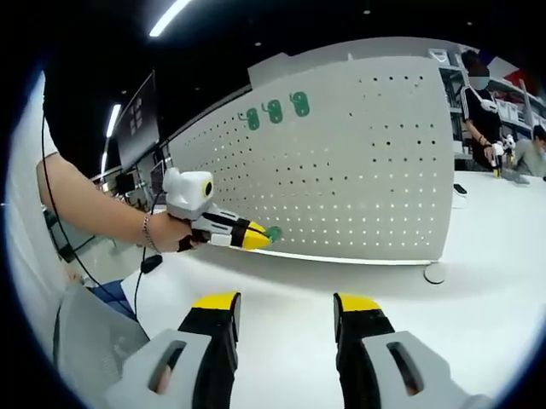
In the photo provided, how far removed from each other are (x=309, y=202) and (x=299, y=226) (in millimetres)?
60

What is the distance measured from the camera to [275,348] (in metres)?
0.20

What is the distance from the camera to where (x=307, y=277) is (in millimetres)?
343

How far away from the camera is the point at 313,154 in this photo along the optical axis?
0.30 meters

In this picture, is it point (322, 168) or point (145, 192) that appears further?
point (145, 192)

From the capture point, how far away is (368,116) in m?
0.23

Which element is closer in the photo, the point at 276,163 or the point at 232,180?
the point at 276,163

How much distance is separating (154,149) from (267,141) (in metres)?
0.66

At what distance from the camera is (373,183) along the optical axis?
267 mm

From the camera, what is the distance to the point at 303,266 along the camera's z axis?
38.1 centimetres

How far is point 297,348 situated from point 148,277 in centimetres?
50.9

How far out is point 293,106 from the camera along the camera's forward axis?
273mm

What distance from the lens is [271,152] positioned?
0.33 m

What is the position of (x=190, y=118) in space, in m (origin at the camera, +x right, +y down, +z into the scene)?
(-2.373, -2.344, 3.743)

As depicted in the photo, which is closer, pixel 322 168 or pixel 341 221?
pixel 322 168

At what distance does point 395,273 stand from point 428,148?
0.23 m

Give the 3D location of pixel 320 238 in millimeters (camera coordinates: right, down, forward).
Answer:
(75, 59, 360)

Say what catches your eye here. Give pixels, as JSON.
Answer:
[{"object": "worktop", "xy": [478, 256]}]
